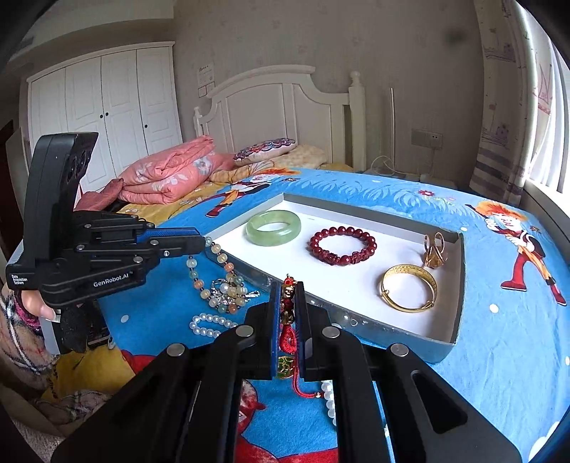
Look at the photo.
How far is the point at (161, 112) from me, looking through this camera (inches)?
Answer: 70.2in
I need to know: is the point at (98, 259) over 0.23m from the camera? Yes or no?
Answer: no
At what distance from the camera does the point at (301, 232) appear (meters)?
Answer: 0.310m
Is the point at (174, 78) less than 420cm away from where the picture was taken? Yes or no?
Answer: yes
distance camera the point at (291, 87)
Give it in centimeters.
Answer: 115.0cm
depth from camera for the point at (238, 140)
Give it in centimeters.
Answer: 160.1cm
